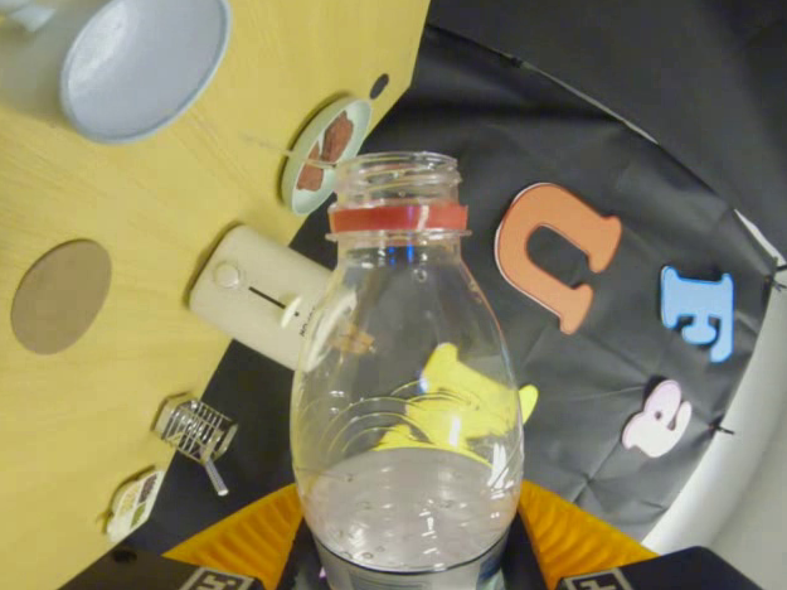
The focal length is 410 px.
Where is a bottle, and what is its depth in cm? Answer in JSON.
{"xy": [407, 405], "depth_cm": 8.8}
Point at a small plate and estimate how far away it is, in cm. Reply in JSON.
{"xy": [351, 121], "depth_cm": 54.2}
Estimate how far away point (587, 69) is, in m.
0.787
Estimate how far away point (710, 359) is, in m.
1.088
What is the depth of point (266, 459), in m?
0.784
